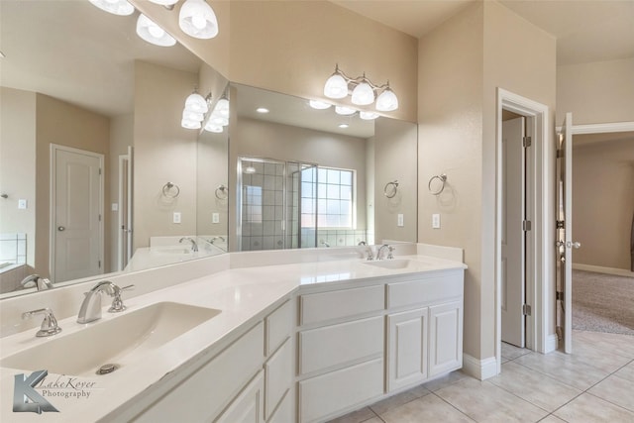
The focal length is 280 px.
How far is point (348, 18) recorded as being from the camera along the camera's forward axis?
2.24 meters

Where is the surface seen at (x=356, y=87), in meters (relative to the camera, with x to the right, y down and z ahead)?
(0.31, -0.99, 2.21)

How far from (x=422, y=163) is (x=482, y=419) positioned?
1.87 meters

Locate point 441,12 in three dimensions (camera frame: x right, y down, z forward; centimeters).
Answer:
(100, -161, 224)

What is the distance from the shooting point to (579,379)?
2.01m

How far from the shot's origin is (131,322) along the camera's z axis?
3.35ft

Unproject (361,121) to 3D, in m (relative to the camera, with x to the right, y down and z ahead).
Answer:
(0.38, -0.77, 2.37)

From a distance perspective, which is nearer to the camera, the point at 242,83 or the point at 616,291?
the point at 242,83

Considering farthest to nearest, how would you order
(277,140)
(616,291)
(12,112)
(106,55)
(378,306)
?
(616,291)
(277,140)
(378,306)
(106,55)
(12,112)

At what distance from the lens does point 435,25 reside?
2.39m

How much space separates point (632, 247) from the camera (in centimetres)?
523

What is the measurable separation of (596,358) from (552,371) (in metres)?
0.59

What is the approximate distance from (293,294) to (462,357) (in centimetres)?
152

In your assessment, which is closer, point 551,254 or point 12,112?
point 12,112

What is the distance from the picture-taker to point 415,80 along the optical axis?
2.58m

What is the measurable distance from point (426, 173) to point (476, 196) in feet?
1.72

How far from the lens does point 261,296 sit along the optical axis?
1233 millimetres

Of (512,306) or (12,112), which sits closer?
(12,112)

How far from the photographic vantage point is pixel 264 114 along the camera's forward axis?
6.45 feet

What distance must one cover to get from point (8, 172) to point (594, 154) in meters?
8.25

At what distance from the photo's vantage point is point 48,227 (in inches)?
35.9

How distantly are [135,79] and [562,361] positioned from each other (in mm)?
3513

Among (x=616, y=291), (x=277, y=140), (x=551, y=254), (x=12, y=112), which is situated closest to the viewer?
(x=12, y=112)
